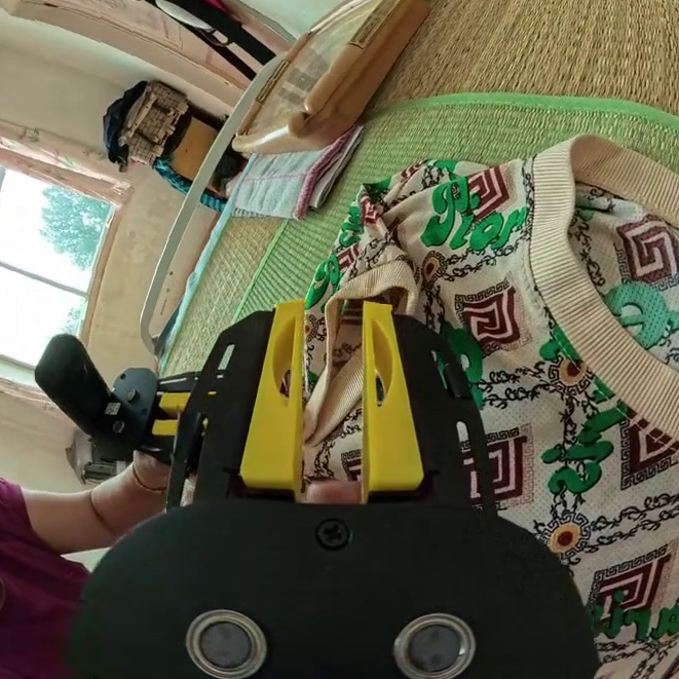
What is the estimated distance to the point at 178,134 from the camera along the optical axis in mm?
1410

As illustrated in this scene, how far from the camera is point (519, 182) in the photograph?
0.14 m

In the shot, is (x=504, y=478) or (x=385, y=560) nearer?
(x=385, y=560)

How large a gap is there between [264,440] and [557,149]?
191 mm

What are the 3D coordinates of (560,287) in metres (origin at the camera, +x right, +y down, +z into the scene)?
(0.111, -0.024, 0.120)

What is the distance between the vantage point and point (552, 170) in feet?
0.38

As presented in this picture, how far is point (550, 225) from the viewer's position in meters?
0.12

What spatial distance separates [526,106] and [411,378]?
0.23 meters

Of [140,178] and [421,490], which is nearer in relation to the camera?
[421,490]

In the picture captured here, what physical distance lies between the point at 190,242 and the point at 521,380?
2966 millimetres

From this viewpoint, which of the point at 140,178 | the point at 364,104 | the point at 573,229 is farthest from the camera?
the point at 140,178

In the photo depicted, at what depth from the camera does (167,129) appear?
4.304 feet

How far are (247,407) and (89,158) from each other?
296.0 centimetres

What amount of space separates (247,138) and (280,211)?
214 millimetres

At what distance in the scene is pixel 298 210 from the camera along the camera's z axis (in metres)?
0.33

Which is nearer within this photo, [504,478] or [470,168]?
[504,478]

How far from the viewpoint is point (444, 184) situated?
18.2 cm

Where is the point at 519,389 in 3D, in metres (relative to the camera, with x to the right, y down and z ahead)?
(0.094, 0.028, 0.135)

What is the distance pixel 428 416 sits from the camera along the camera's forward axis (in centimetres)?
7.7

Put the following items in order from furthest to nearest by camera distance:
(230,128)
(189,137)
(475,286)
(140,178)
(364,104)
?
(140,178)
(189,137)
(230,128)
(364,104)
(475,286)

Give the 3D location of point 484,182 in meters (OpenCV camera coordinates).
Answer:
(0.096, -0.100, 0.159)

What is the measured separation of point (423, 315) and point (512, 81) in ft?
0.73

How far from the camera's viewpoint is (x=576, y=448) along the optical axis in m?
0.11
